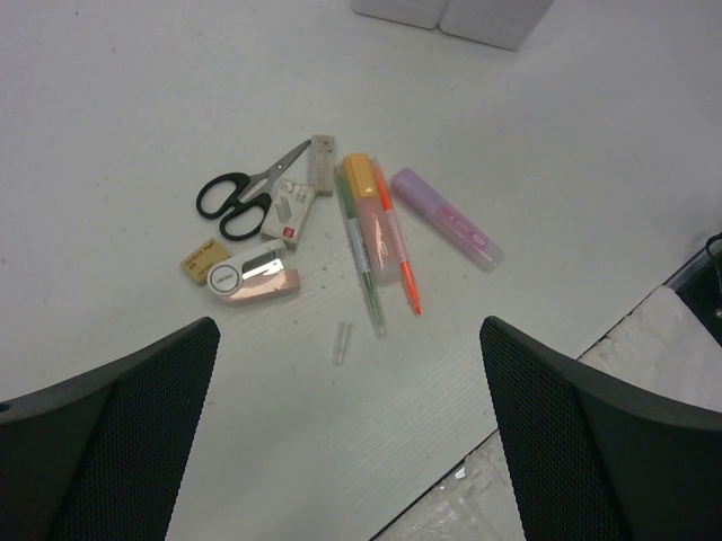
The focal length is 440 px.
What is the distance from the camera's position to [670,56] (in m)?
0.501

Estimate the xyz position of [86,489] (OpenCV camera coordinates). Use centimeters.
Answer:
(-5.2, 4.0, 8.1)

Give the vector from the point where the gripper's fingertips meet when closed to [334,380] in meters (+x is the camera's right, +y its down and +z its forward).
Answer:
(-0.018, 0.059, 0.195)

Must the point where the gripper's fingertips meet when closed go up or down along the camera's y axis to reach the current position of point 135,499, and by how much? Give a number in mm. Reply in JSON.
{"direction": "down", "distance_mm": 26}

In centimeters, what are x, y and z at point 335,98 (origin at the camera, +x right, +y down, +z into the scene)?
(-3.0, -16.5, 41.2)

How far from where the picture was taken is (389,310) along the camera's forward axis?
365mm

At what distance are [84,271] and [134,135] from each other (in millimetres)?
122

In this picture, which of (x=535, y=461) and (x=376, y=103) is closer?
(x=535, y=461)

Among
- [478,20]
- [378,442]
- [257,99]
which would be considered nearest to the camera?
[378,442]

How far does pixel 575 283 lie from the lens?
15.80 inches

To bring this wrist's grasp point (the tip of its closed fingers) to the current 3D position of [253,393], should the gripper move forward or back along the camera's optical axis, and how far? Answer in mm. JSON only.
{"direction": "forward", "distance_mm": 182}

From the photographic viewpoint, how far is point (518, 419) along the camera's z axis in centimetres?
11.4

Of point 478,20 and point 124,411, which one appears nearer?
point 124,411

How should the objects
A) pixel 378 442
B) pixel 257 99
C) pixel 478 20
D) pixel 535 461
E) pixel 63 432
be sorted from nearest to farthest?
pixel 63 432 < pixel 535 461 < pixel 378 442 < pixel 257 99 < pixel 478 20

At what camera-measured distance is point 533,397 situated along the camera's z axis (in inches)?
4.10

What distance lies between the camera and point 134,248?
345 mm

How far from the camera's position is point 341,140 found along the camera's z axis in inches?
15.78

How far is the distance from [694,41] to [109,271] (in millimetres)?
669

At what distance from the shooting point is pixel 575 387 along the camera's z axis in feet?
0.283

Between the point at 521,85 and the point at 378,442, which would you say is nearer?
the point at 378,442

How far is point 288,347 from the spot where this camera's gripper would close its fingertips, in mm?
206

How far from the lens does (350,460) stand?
0.329m

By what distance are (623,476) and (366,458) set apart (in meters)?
0.288

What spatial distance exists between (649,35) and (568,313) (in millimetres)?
364

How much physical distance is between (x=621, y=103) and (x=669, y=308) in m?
0.226

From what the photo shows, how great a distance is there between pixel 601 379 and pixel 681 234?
440 mm

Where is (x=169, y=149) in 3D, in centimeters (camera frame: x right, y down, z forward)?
(-16.8, -10.6, 37.1)
